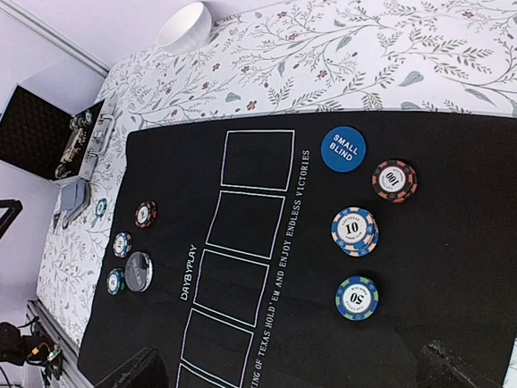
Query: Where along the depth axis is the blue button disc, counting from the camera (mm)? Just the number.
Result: 311
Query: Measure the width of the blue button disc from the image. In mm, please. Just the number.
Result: 46
